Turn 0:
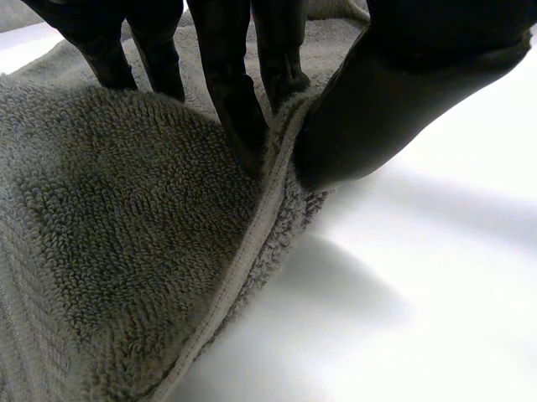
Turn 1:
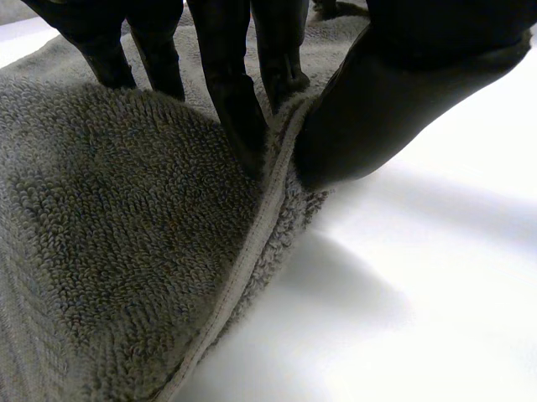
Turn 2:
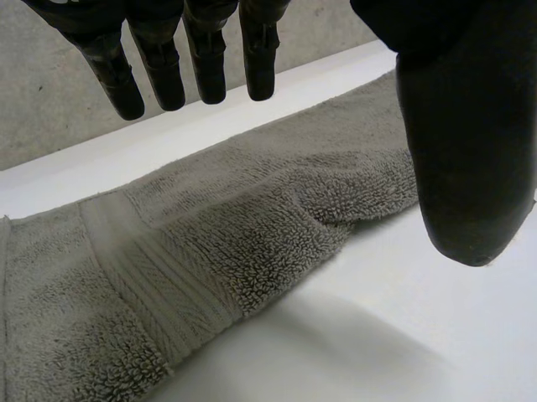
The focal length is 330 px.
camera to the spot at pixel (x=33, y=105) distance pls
52.6 centimetres
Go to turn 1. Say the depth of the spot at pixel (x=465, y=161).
18.2 centimetres
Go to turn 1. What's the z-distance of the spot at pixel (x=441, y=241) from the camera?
15.6 centimetres
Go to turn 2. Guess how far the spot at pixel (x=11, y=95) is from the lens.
50.7 centimetres
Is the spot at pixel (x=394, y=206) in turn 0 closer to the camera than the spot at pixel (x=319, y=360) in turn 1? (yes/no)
No
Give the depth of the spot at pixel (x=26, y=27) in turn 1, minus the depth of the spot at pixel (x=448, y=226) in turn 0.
38.8 centimetres
